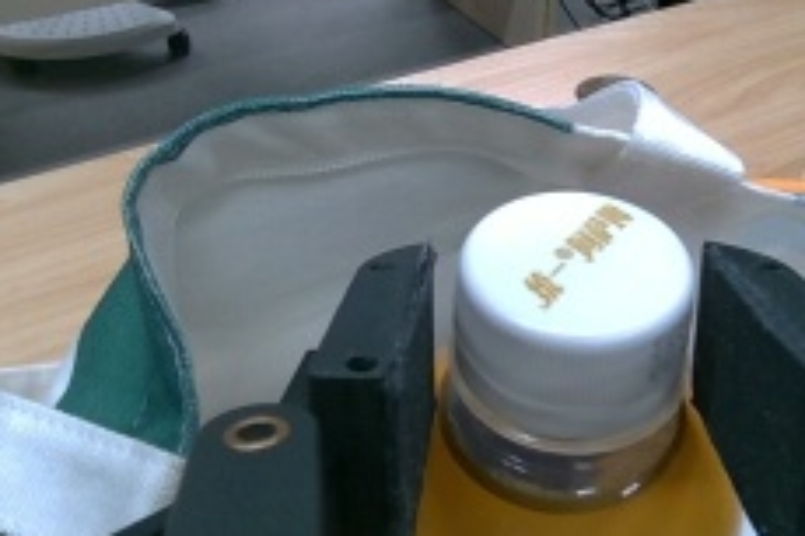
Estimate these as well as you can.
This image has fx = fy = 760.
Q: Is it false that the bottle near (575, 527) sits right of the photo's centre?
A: No.
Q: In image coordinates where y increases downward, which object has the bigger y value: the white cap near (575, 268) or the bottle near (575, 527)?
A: The bottle.
